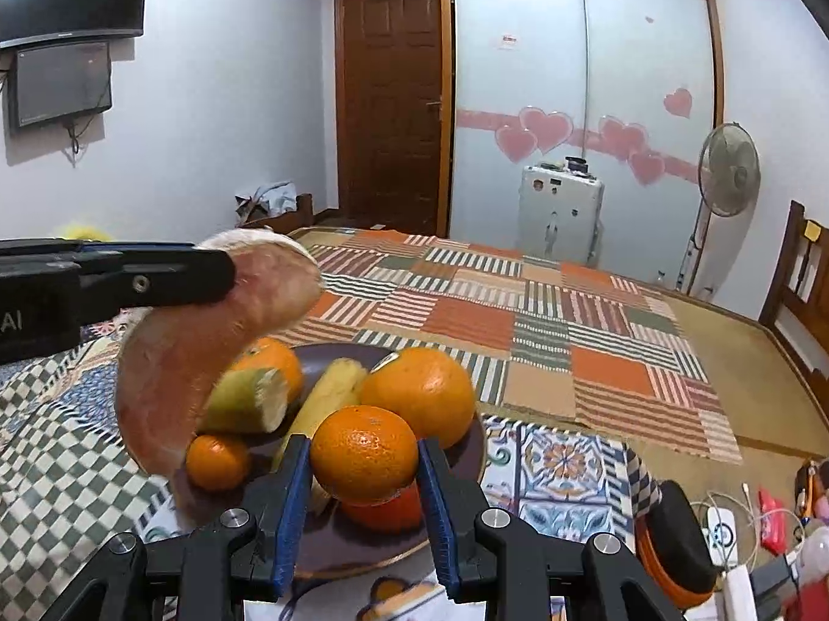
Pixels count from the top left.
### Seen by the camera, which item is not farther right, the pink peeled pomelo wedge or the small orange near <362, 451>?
the pink peeled pomelo wedge

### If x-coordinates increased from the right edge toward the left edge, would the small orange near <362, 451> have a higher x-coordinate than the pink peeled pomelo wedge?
no

